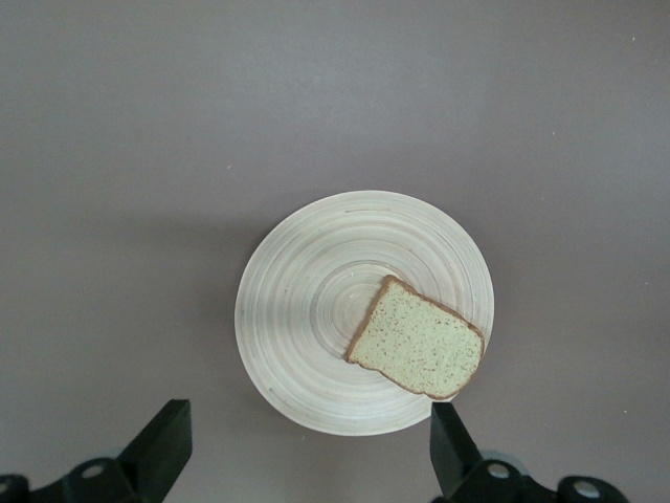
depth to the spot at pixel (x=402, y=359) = 48 cm
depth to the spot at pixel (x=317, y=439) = 54 cm
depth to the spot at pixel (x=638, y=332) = 54 cm
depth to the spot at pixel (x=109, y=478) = 10 cm
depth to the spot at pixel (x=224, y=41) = 41 cm
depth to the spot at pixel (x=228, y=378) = 51 cm
